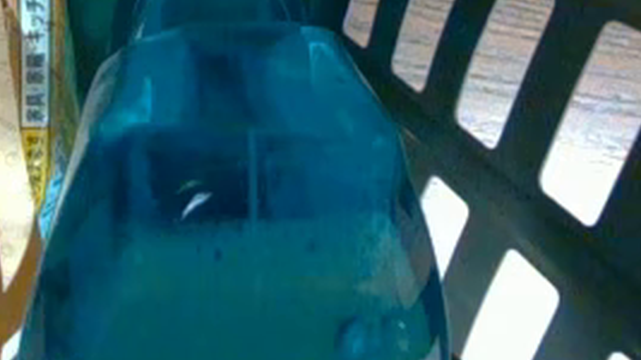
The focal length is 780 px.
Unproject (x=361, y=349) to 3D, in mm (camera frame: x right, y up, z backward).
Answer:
(3, -14, -67)

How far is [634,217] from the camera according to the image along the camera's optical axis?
0.348ft

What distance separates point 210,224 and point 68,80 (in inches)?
3.38

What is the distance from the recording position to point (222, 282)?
0.216 ft

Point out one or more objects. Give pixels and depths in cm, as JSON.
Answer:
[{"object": "translucent blue bottle", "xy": [238, 265], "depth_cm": 6.6}]

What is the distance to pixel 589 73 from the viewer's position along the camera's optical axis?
0.114 meters

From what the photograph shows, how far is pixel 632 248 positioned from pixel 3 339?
11.7cm

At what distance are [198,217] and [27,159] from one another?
82 millimetres

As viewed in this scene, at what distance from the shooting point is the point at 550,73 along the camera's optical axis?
120mm

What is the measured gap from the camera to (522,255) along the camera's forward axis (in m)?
0.124

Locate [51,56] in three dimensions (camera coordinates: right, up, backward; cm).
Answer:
(-4.8, 2.2, -13.4)

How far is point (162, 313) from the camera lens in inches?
2.55

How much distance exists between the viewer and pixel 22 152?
135 mm

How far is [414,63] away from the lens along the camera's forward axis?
0.496 feet
